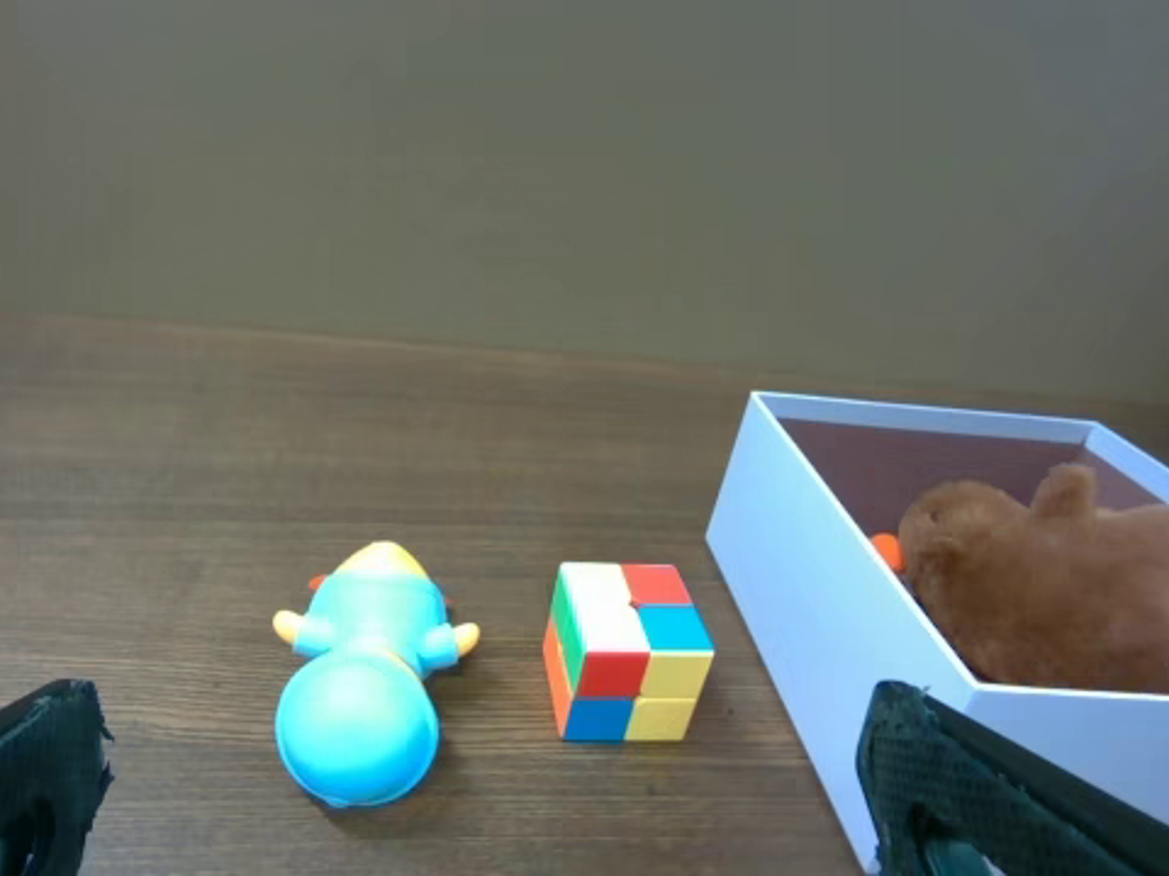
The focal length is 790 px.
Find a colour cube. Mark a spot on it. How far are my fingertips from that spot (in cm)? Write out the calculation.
Where the fingertips would meet: pixel (479, 720), depth ≈ 9.5 cm
Colour cube: pixel (627, 646), depth ≈ 28.2 cm
Forward = object depth − fingertip depth = 28.2 − 9.5 = 18.7 cm
Right of the fingertips ≈ 5.1 cm
Down from the fingertips ≈ 4.0 cm
Total distance = √(forward² + right² + down²) = √(18.7² + 5.1² + 4.0²) = 19.8 cm
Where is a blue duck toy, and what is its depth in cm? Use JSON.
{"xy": [356, 728], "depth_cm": 24.7}
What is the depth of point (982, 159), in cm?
57.5
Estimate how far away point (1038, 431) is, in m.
0.40
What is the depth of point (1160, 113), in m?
0.56
